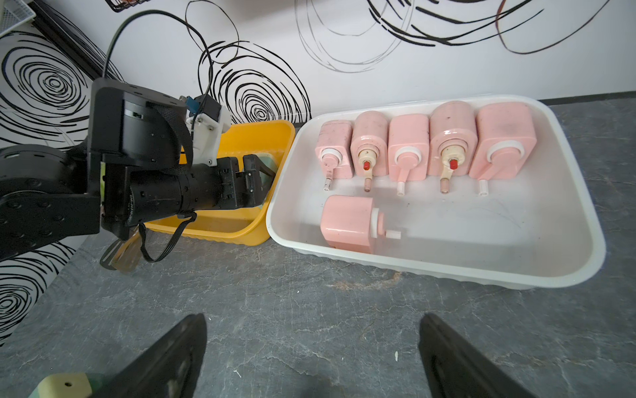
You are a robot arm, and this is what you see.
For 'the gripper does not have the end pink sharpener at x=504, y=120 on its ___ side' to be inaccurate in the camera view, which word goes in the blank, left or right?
right
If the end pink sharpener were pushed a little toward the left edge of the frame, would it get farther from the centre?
no
